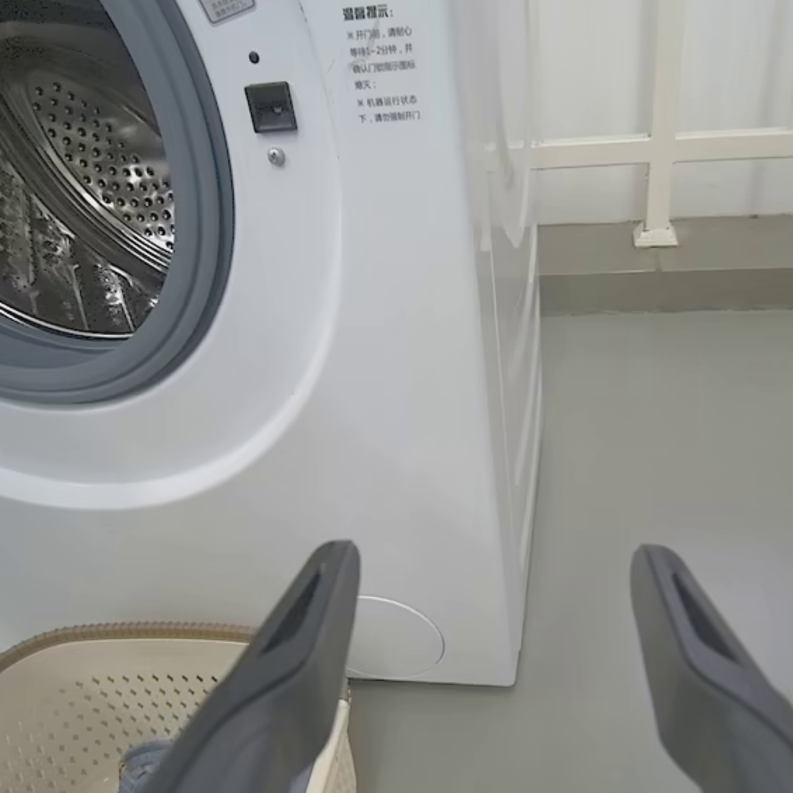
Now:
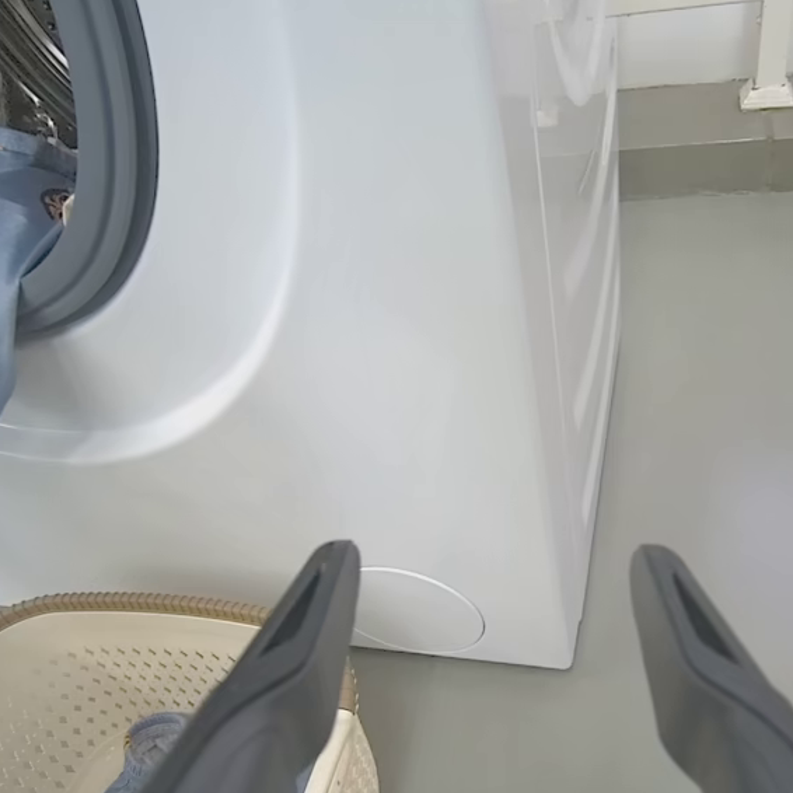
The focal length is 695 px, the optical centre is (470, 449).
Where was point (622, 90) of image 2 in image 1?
[540, 226]
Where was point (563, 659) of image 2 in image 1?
[509, 679]
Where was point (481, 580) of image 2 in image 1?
[442, 604]
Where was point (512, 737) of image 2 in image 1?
[464, 748]
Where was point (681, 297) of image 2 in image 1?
[593, 395]
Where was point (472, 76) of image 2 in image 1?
[460, 240]
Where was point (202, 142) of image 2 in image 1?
[267, 268]
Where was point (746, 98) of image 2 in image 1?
[638, 238]
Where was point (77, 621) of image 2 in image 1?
[89, 652]
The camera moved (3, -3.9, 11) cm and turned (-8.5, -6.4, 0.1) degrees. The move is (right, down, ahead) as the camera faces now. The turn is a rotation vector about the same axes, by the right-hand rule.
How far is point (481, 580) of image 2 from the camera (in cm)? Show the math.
Same point in image 1: (442, 604)
Lens distortion: small
Corrected for the turn = (442, 604) rotated by (8.5, 6.4, -0.1) degrees = (520, 499)
Shift in y = 499 - 580 = -81 px
Pixels from centre = 499 - 449 = 50 px
Depth = (focal length * move down - pixels from centre * move ahead) / shift = (695 * (-3.9) - 50 * 11) / (-81) = (-2710.5 - 550) / (-81) = -3260.5 / (-81) = 40.3 cm
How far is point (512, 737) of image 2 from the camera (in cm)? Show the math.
Same point in image 1: (464, 748)
Lens distortion: small
Corrected for the turn = (464, 748) rotated by (8.5, 6.4, -0.1) degrees = (541, 633)
Shift in y = 633 - 737 = -104 px
Pixels from centre = 633 - 449 = 184 px
Depth = (focal length * move down - pixels from centre * move ahead) / shift = (695 * (-3.9) - 184 * 11) / (-104) = (-2710.5 - 2024) / (-104) = -4734.5 / (-104) = 45.5 cm
